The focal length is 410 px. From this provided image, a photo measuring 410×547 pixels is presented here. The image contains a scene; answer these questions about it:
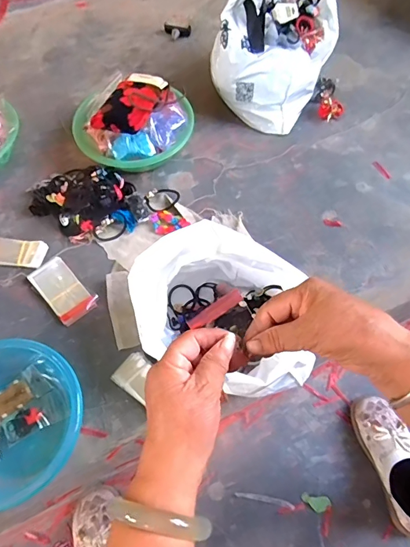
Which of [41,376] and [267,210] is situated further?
[267,210]

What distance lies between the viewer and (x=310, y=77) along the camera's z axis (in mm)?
907

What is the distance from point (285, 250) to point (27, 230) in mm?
498

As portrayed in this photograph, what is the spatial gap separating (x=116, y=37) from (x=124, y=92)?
437mm

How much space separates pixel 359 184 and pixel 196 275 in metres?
0.403

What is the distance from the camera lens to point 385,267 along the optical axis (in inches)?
29.29

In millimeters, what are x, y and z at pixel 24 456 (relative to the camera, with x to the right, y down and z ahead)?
(-267, 271, 592)

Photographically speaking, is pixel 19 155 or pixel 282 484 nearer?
pixel 282 484

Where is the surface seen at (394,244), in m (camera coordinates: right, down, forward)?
(0.360, -0.054, 0.773)

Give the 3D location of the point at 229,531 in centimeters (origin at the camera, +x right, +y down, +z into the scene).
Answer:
(4.4, 46.0, 70.7)

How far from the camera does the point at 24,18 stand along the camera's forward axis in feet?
3.809

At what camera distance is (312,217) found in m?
0.804

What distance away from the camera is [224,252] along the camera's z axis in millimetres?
622

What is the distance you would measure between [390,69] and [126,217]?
2.483ft

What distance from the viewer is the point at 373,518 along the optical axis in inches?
27.83

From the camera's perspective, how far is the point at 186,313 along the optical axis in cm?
69.8

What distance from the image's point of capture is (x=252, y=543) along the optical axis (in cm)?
69.6

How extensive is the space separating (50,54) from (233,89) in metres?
0.528

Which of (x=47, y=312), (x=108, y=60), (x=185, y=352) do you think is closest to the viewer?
(x=185, y=352)

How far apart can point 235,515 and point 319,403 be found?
0.866ft

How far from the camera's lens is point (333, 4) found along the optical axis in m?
0.902

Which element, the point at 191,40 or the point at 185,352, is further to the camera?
the point at 191,40

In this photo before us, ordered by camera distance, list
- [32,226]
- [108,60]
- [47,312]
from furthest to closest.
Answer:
[108,60] > [32,226] > [47,312]
